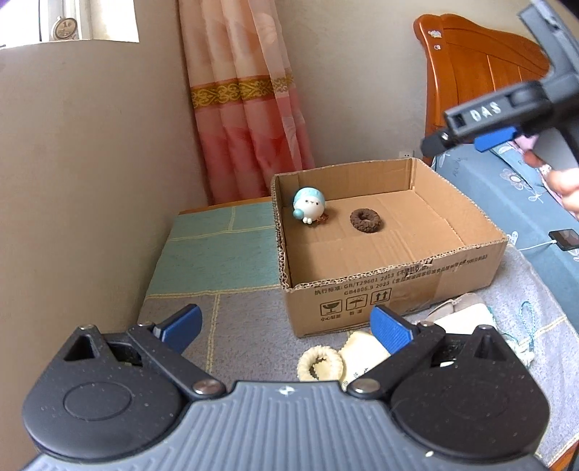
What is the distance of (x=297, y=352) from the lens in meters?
0.253

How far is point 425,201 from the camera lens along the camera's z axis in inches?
16.01

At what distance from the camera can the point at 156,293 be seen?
1.100 ft

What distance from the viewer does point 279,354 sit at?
25.3 centimetres

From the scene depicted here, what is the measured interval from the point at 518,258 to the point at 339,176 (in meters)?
0.318

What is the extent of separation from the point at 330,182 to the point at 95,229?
353 mm

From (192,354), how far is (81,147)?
10.74 inches

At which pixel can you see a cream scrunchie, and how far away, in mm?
(320, 368), 233 mm

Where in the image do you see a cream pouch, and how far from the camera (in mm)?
(364, 353), 220 mm

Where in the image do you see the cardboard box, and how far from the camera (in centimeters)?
[394,290], 23.5 centimeters

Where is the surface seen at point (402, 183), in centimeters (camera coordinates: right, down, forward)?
(20.8, -10.7, 44.2)

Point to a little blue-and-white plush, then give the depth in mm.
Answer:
(308, 205), 373 mm

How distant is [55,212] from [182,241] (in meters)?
0.238

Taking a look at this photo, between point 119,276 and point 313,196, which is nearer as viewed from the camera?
point 119,276

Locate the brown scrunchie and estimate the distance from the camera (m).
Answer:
[366, 220], 0.385 m

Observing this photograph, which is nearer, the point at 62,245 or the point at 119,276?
the point at 62,245

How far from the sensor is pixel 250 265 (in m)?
0.361

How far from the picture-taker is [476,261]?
229mm

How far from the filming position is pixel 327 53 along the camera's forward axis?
90.9cm

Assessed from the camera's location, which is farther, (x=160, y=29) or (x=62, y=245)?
(x=160, y=29)

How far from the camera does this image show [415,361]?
0.069 meters

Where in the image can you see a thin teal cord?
(528, 326)

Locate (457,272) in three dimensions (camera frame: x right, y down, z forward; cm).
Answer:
(17.5, 3.0, 23.4)
